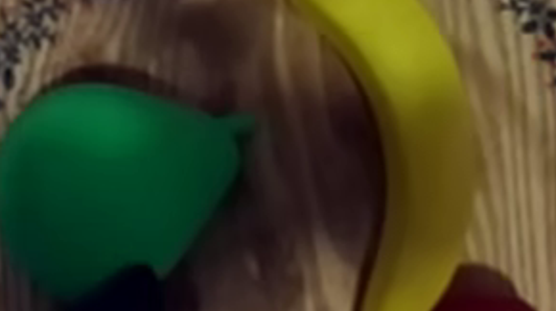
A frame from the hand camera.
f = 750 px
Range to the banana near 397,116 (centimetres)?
about 23.8 cm
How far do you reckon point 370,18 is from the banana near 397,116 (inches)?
about 1.3 in
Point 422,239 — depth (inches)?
about 9.4 in
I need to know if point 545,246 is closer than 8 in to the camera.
no
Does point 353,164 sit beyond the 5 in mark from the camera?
yes
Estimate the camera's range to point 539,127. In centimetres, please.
about 27.1 cm
